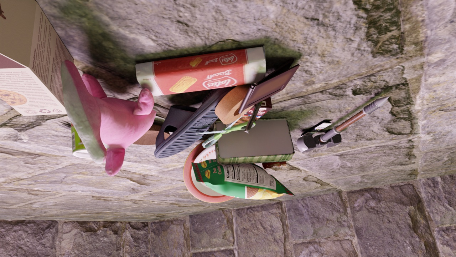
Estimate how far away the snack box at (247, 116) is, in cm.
78.2
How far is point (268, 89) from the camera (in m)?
0.595
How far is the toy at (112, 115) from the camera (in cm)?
56.1
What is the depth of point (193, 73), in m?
0.558
